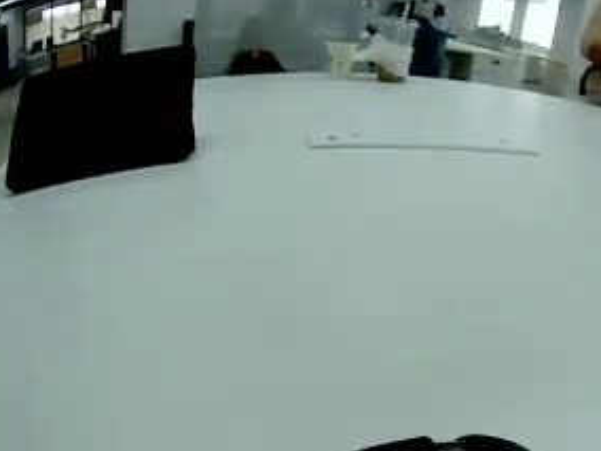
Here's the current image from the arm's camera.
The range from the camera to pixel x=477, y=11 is 576 cm.
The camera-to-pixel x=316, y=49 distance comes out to 109 cm.
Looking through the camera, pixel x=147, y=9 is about 428 cm away.
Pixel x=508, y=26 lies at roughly 548 cm from the camera.
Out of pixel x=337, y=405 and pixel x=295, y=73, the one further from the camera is pixel x=295, y=73.
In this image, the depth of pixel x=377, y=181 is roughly 42 cm.
